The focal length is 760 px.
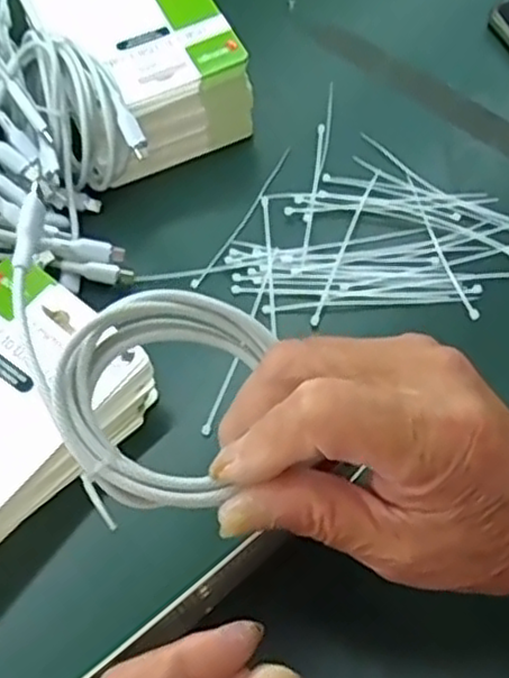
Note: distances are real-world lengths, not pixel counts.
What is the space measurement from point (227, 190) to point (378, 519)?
316mm

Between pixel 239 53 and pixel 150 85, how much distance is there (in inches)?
2.21

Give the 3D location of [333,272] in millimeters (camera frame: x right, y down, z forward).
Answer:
(44, -37, 429)

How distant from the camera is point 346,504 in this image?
24.1 centimetres

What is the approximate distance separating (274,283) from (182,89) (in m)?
0.128

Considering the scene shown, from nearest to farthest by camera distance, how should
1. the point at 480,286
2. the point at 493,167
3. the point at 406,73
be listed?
the point at 480,286 < the point at 493,167 < the point at 406,73

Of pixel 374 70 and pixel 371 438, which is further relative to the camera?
pixel 374 70

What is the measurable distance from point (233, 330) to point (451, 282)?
197 millimetres

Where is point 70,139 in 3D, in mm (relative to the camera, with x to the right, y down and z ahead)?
(-105, -113, 442)

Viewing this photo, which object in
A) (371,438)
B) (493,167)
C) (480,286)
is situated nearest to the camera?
(371,438)

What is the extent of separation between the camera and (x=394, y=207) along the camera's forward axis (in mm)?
447

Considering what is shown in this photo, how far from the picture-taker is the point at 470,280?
0.421m

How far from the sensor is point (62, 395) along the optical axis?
236 mm

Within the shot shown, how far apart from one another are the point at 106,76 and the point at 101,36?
5.8 centimetres

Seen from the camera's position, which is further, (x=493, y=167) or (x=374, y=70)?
(x=374, y=70)

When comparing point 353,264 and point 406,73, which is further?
point 406,73

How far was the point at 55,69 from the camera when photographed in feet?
1.436

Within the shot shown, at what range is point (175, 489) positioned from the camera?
23.9 centimetres

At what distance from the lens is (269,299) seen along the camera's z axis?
1.389ft

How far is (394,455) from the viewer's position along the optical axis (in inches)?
8.40

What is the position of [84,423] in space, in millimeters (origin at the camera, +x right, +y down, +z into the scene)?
(-53, 27, 239)

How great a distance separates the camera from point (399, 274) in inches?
16.88

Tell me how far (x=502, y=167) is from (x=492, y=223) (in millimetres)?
45
